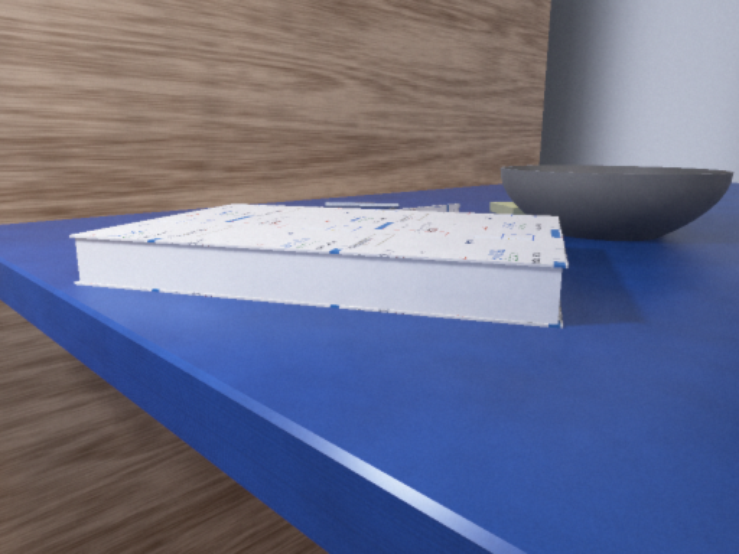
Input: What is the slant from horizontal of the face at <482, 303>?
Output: approximately 90 deg
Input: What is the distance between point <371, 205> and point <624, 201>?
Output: approximately 290 mm
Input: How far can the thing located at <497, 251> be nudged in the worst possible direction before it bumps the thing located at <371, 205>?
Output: approximately 203 mm
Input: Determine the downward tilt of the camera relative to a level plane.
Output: approximately 13 deg
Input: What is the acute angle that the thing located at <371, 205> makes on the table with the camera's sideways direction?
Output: approximately 6 deg
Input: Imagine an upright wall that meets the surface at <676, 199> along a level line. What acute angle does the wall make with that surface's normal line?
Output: approximately 63 deg
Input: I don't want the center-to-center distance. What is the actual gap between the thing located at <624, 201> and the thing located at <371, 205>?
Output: approximately 146 mm
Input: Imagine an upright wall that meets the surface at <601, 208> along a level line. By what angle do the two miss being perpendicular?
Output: approximately 53 deg
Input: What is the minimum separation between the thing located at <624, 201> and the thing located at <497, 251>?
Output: approximately 37 mm
